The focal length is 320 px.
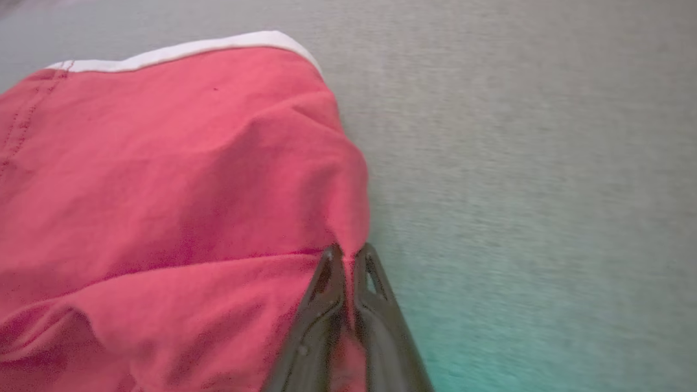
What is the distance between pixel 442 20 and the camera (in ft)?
0.695

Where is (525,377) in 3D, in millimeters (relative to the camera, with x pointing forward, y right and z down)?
(103, 61, 62)

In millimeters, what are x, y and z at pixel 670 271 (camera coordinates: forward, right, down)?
(114, 121, 28)

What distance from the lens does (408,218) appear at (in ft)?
0.451

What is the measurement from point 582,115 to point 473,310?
112 mm

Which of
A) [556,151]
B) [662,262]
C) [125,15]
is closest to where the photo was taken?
[662,262]

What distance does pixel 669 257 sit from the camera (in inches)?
4.58

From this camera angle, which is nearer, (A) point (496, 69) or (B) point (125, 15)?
(A) point (496, 69)

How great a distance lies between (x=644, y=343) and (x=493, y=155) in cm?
9.0

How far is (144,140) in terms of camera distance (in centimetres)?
13.0

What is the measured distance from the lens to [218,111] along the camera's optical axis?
0.431 ft

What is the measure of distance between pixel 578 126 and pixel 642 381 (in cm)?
11.0

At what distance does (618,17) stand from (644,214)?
144 millimetres

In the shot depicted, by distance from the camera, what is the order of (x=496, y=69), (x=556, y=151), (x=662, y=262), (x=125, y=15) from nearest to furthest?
(x=662, y=262) → (x=556, y=151) → (x=496, y=69) → (x=125, y=15)

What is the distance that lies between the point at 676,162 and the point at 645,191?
0.024 meters

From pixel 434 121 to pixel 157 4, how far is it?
0.935 ft

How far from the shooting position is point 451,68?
184mm

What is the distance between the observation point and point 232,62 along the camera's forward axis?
15.6 centimetres

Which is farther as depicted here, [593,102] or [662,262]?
[593,102]

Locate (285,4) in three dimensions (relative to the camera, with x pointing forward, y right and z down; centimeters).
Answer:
(25.3, -4.7, -14.4)

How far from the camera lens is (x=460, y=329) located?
0.113 meters

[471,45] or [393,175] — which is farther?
[471,45]

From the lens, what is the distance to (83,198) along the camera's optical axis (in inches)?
4.69
